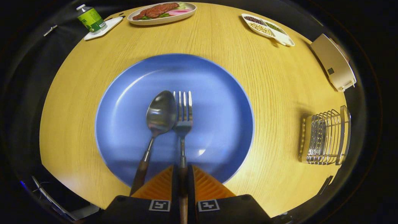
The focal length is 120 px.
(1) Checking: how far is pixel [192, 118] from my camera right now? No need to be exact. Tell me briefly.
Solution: Pixel [192, 118] has a depth from the camera of 16 centimeters.
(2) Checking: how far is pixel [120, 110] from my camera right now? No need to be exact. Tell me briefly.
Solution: Pixel [120, 110] has a depth from the camera of 16 centimeters.
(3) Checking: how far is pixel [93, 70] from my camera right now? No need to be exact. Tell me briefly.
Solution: Pixel [93, 70] has a depth from the camera of 19 centimeters.
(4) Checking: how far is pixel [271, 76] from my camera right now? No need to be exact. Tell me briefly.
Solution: Pixel [271, 76] has a depth from the camera of 20 centimeters.
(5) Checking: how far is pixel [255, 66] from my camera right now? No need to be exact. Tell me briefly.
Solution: Pixel [255, 66] has a depth from the camera of 20 centimeters.
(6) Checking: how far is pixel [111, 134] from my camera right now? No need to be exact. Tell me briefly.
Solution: Pixel [111, 134] has a depth from the camera of 14 centimeters.
